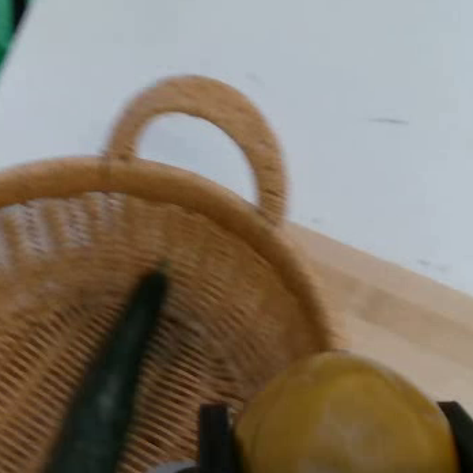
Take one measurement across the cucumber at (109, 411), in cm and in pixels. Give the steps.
Real size ≈ 3.0 cm
Edge pixels: (74, 397), (129, 420)
Apparent size = √((129 − 74)² + (420 − 397)²) = 60 px
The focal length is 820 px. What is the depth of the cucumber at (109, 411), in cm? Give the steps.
Distance from the camera = focal length × real size / apparent size = 820 × 3.0 / 60 = 41.0 cm
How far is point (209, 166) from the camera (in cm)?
55.2
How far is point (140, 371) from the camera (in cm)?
43.9
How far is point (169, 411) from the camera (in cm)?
43.7
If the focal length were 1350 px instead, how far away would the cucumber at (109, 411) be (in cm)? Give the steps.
Distance from the camera = focal length × real size / apparent size = 1350 × 3.0 / 60 = 67.5 cm
